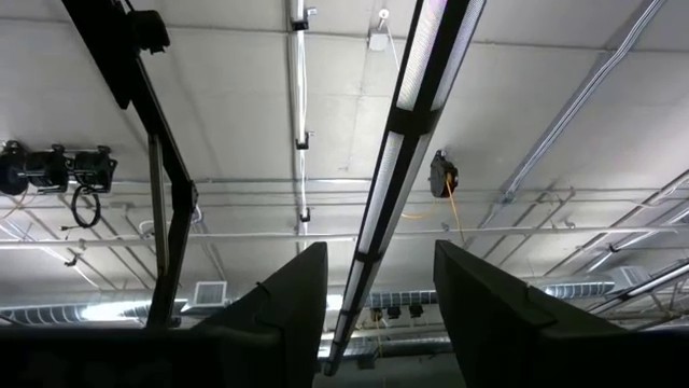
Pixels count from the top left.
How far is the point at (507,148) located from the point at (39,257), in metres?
4.350 m.
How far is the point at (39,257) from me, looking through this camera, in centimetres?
327.3 cm.
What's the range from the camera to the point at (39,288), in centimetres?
370.3 cm.
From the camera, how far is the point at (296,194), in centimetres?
304.0 cm.
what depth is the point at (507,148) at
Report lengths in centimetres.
280.9 cm.
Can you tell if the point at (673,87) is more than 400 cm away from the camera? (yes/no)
No.
